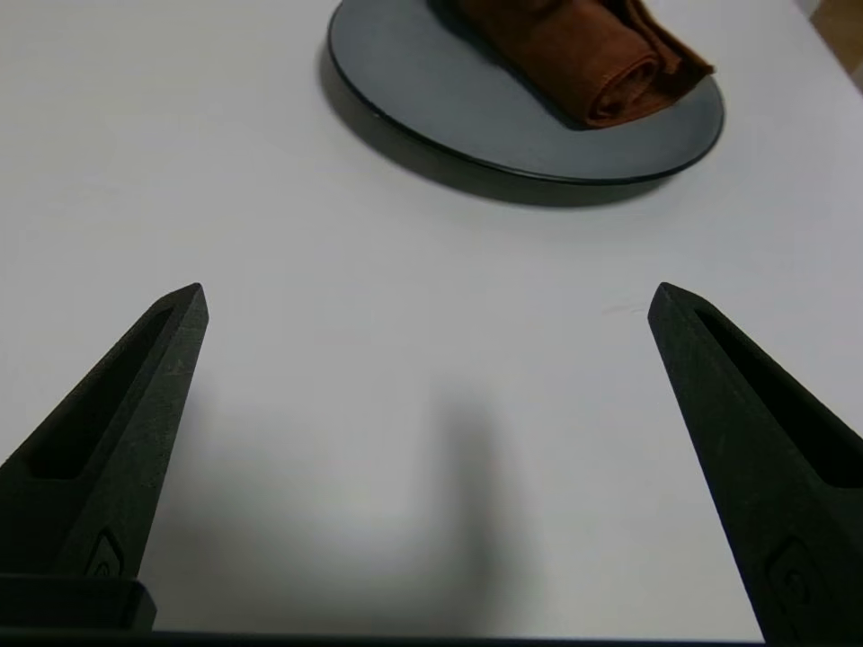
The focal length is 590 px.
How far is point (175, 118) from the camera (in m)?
0.308
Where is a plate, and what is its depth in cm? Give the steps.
Location: (421, 68)
Opposite edges: (328, 42), (706, 154)
Size in the image = √((706 − 328)² + (154 − 42)²) = 394 px
True size ≈ 21.2 cm
Depth = focal length × true size / size in the image = 590 × 21.2 / 394 = 31.7 cm
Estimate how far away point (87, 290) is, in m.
0.228
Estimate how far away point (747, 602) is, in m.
0.184
